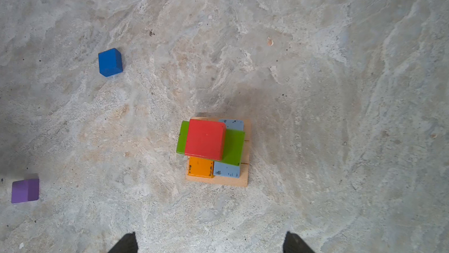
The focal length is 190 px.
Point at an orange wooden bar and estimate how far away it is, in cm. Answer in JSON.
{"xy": [201, 167], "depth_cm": 21.8}
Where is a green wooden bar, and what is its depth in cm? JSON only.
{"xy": [234, 147], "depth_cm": 17.0}
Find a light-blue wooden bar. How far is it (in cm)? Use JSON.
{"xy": [226, 170], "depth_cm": 21.1}
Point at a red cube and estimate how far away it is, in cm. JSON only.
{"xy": [206, 138], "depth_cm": 16.1}
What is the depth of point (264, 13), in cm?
26.4
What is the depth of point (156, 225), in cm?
24.6
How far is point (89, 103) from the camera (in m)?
0.296
